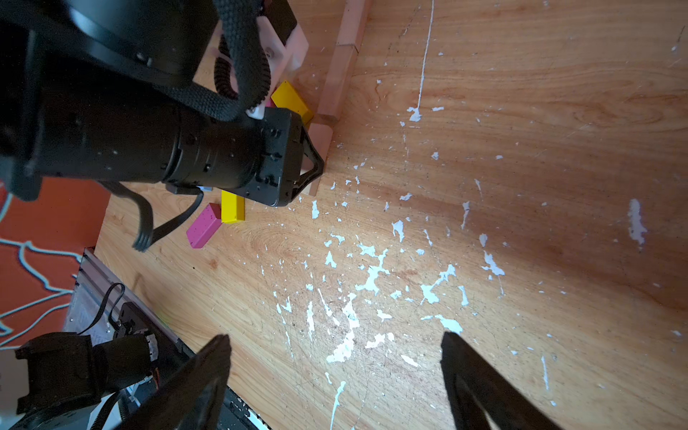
The remaining forward travel before the fingers are even with the yellow block at pixel (233, 202) is 226 mm.
The left-right offset of the yellow block at pixel (233, 202) with respect to the end effector is 140 mm left.
Ignoring sideways offset, the magenta block at pixel (206, 224) is ahead of the fingertips along the gripper's axis by 227 mm.
In the left-right direction, the magenta block at pixel (206, 224) is displaced from the claw by 184 mm left.
